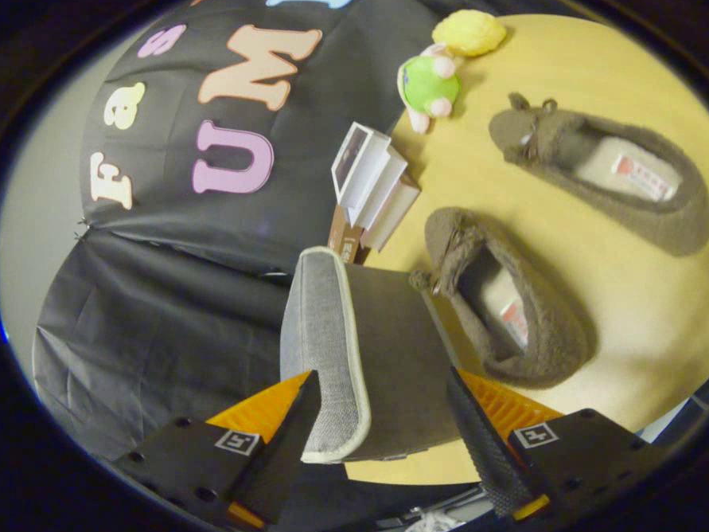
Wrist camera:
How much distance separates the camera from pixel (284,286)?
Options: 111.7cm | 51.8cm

111.7cm

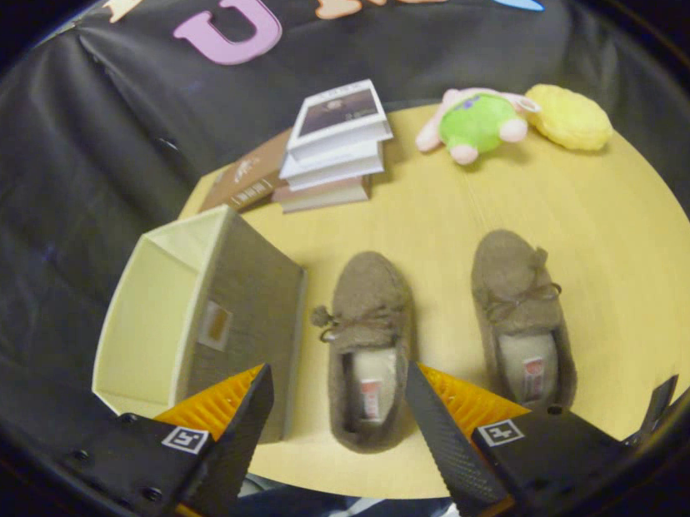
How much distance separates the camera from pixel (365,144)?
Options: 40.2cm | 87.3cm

40.2cm

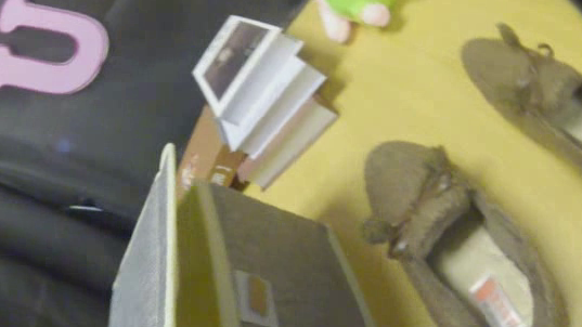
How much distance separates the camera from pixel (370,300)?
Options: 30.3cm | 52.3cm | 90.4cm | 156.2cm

30.3cm

